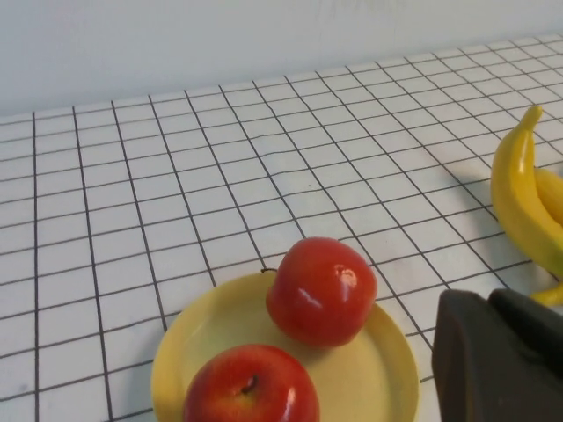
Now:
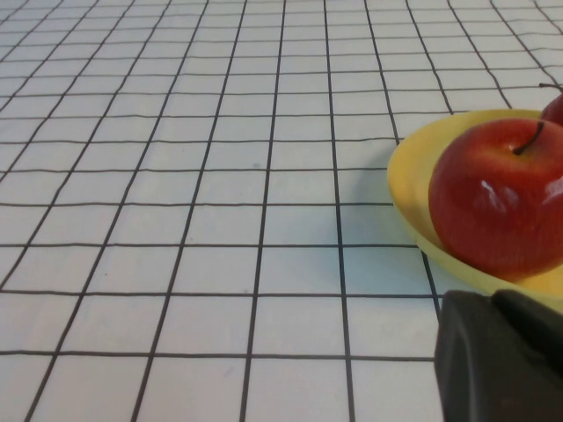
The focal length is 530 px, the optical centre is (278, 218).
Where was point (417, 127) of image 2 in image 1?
[180, 297]
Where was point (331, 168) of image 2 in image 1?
[102, 372]
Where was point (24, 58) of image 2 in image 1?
out of view
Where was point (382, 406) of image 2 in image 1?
out of view
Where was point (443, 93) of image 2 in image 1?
[201, 246]
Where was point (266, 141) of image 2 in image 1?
[32, 350]
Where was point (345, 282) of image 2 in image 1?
out of view
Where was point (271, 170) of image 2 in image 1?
[40, 391]
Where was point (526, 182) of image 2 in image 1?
out of view
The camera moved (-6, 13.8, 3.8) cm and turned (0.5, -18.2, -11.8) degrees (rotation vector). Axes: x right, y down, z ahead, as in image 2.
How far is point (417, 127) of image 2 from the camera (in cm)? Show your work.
Match in image 1: (180, 297)
Lens distortion: small
Corrected for the turn = (180, 297) rotated by (-0.5, 18.2, 11.8) degrees = (334, 297)
Disparity in y = 297 - 127 = 170 px
Pixels from centre = 297 - 218 = 79 px
Depth = (focal length · move down - pixels from centre · move ahead) / disparity = (530 · 13.8 - 79 · 3.8) / 170 = (7314 - 300.2) / 170 = 7013.8 / 170 = 41.3 cm
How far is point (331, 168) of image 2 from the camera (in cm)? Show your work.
Match in image 1: (102, 372)
Lens distortion: small
Corrected for the turn = (102, 372) rotated by (-0.5, 18.2, 11.8) degrees = (249, 347)
Disparity in y = 347 - 168 = 179 px
Pixels from centre = 347 - 218 = 129 px
Depth = (focal length · move down - pixels from centre · move ahead) / disparity = (530 · 13.8 - 129 · 3.8) / 179 = (7314 - 490.2) / 179 = 6823.8 / 179 = 38.1 cm
